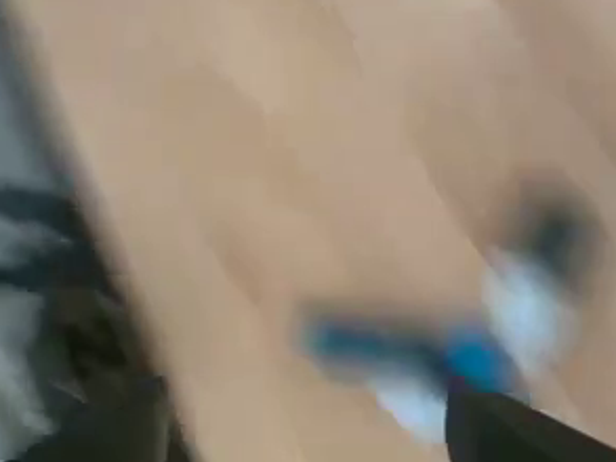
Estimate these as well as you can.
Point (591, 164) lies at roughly 8.3 inches from the camera.
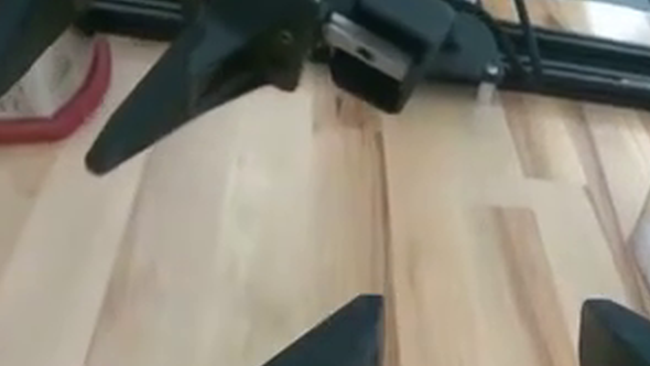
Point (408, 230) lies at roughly 15.9 inches from the camera.
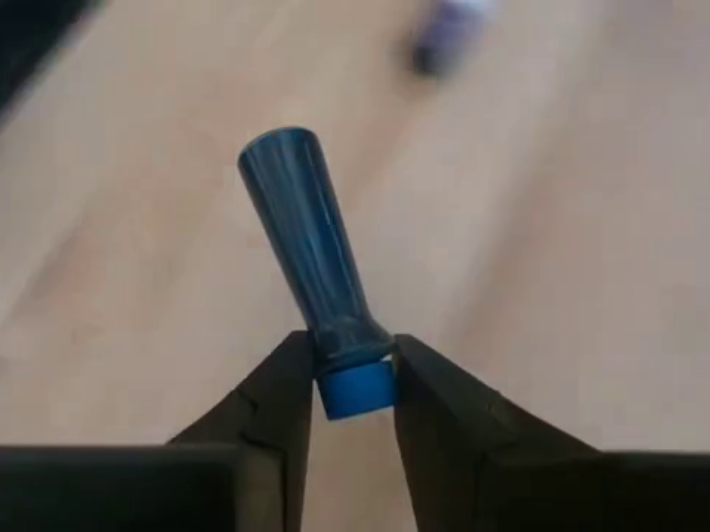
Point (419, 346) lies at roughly 3.9 inches from the camera.
